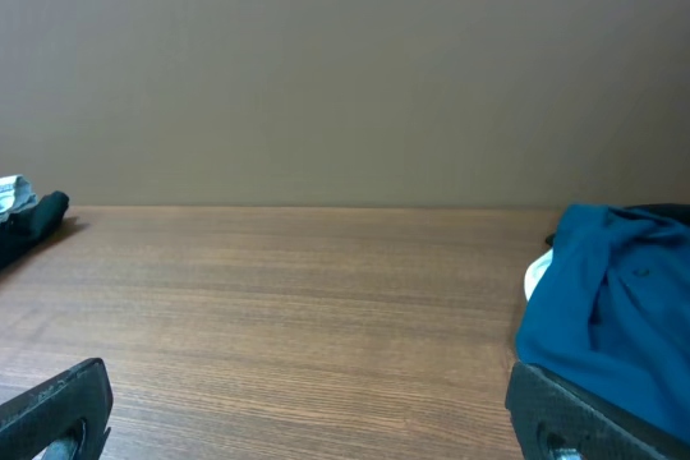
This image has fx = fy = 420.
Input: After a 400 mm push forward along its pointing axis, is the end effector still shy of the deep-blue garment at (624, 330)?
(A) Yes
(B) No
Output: (B)
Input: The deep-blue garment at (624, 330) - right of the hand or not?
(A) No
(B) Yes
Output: (B)
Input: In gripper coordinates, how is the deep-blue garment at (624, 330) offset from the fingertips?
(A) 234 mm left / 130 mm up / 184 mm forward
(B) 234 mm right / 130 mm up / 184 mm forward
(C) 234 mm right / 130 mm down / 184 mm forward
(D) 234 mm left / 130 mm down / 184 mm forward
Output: (C)
